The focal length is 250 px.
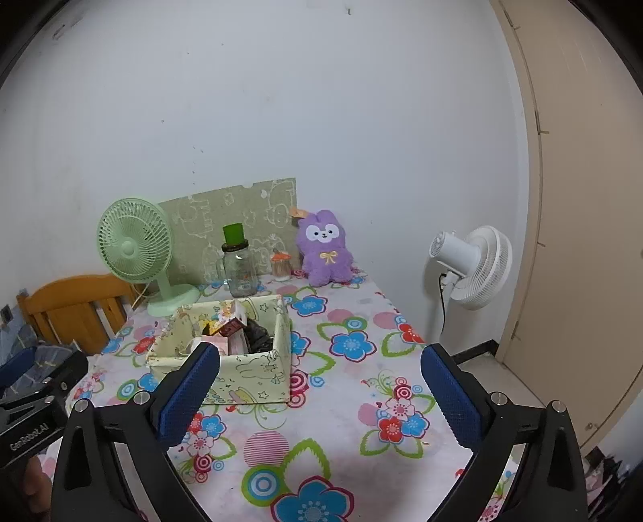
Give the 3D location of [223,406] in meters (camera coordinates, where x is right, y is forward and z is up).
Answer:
(-0.139, 0.304, -0.192)

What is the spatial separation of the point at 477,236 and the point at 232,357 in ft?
2.597

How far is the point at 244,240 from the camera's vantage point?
1.952 ft

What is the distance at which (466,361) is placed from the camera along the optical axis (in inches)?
46.20

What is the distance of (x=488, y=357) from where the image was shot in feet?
3.785

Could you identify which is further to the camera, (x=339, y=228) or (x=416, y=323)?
(x=416, y=323)

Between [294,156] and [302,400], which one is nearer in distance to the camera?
[302,400]

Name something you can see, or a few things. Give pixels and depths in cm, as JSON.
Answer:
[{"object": "small jar", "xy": [280, 262], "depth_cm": 66.6}, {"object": "green lid", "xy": [234, 234], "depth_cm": 57.6}, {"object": "purple plush rabbit", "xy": [326, 249], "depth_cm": 64.0}]

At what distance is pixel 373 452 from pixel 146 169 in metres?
0.858

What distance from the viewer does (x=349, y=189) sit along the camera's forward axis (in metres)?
0.716

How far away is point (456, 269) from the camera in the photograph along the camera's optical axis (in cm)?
69.5

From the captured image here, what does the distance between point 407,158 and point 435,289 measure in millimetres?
519

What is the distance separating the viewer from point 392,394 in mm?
306

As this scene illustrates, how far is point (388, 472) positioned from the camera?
0.655 feet

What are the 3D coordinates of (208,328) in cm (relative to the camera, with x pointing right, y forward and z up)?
(-16.9, 34.6, -8.1)

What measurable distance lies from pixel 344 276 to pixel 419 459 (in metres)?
0.487

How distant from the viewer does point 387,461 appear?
0.700ft

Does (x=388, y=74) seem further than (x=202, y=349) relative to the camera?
Yes
